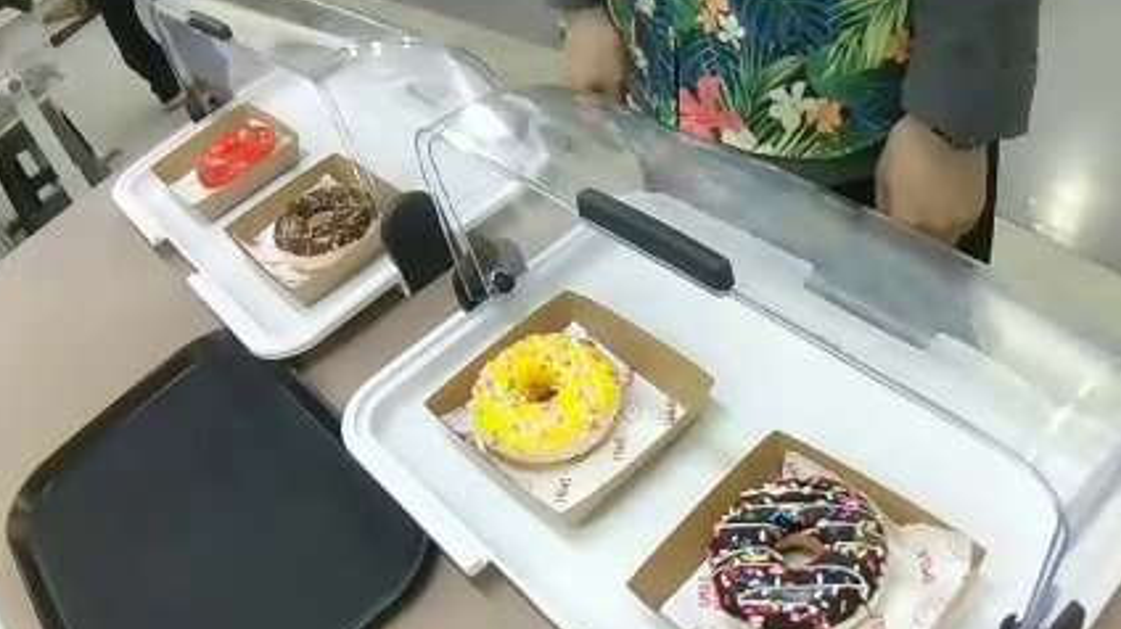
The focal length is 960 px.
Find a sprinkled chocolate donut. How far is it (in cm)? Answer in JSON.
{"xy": [802, 543], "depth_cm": 46.1}
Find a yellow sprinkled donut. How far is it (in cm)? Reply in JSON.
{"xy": [545, 400], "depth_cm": 57.2}
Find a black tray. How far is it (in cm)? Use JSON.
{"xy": [257, 577], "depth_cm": 59.9}
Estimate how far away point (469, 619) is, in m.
0.553
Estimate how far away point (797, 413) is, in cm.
53.7
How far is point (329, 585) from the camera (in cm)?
57.6
